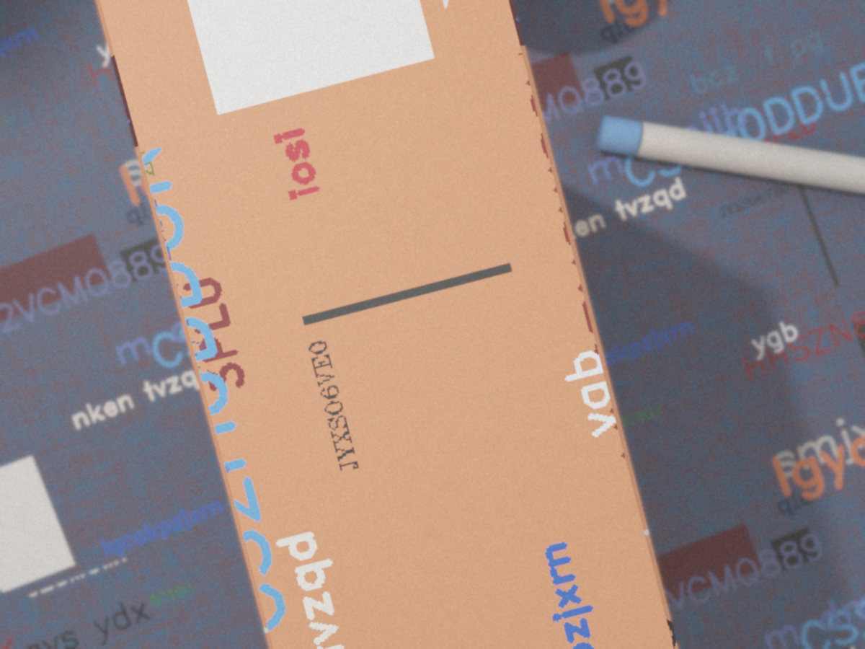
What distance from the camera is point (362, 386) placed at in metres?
0.150

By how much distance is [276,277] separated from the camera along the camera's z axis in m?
0.150

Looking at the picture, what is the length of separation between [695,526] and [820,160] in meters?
0.136

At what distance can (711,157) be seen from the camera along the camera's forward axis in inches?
14.03

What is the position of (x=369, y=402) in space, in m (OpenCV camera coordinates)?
(-0.009, 0.011, 0.150)

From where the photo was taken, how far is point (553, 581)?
0.151m

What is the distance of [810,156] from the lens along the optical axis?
1.168ft

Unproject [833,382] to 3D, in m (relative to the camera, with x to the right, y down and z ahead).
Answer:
(0.144, 0.021, 0.370)

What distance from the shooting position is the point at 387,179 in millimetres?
149

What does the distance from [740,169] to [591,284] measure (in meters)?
0.065

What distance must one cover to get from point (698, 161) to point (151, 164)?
0.820 ft

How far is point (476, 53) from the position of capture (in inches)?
5.85

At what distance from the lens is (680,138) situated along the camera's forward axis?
356 mm

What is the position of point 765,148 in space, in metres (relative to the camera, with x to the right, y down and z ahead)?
(0.115, -0.061, 0.356)

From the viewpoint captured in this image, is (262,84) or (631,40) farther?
(631,40)

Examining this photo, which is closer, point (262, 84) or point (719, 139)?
point (262, 84)

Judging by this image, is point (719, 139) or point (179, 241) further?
point (719, 139)

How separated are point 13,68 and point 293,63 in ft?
0.849

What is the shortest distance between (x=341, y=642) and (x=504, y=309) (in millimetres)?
54

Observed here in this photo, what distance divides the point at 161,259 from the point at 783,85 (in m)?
0.230

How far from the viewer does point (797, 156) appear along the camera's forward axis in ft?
1.167
